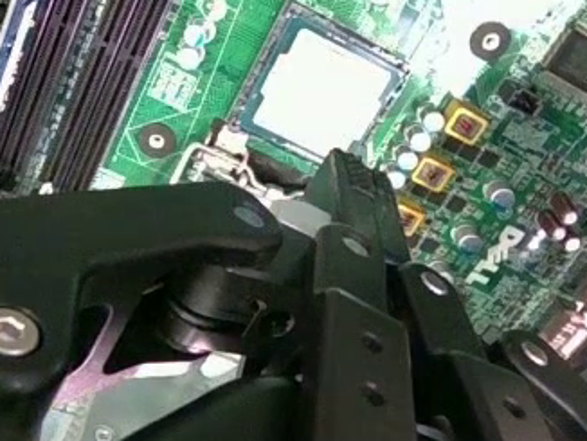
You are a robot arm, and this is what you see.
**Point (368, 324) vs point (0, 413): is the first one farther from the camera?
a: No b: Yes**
b

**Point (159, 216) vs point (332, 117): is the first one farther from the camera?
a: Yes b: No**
b

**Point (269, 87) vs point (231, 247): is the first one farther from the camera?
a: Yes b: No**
a

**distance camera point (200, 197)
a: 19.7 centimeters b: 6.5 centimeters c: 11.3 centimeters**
c

